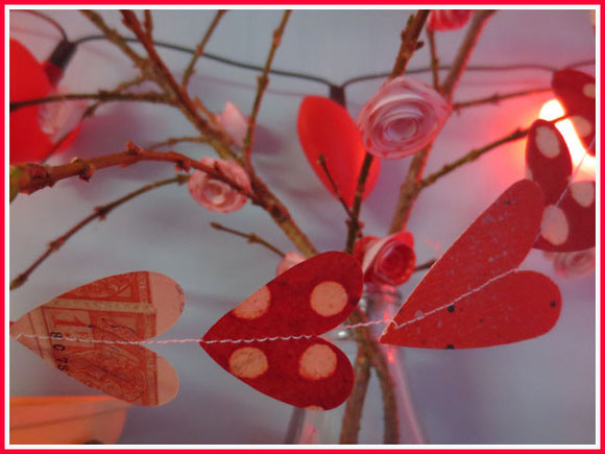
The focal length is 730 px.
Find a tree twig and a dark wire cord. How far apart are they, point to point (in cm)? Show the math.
Tree twig: pixel (138, 153), depth ≈ 22.5 cm
Dark wire cord: pixel (324, 80), depth ≈ 37.0 cm
Difference across the image ≈ 8.1 cm
Depth difference = 37.0 − 22.5 = 14.5 cm
Distance = √(difference across the image² + depth difference²) = √(8.1² + 14.5²) = 16.6 cm
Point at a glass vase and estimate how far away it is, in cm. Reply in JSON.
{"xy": [372, 407], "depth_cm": 26.9}
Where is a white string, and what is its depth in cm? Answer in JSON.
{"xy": [311, 335], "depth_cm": 23.0}
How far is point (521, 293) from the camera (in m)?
0.240
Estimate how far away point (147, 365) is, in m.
0.231
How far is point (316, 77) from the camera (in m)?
0.370
